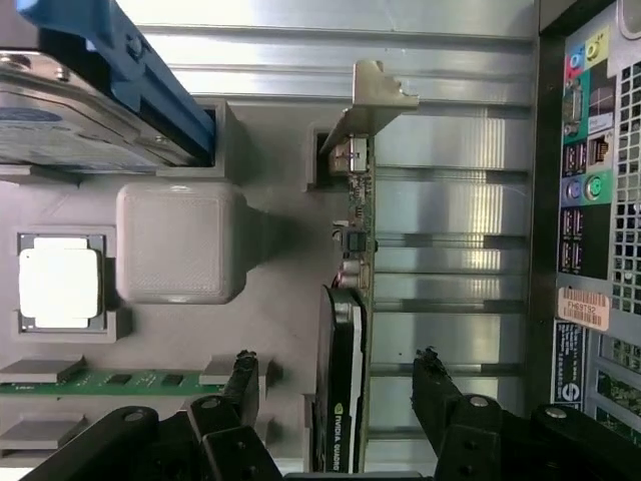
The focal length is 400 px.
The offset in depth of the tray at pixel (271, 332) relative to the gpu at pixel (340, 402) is 0.075 m.
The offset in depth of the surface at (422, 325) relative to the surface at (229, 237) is 0.147 m.
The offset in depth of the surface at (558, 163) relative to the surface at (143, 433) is 0.132 m.
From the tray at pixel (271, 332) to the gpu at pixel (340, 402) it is 0.085 m.
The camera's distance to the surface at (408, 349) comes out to 0.239 m.
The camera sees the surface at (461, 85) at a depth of 0.234 m.
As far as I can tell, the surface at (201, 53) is 0.232 m from the camera.
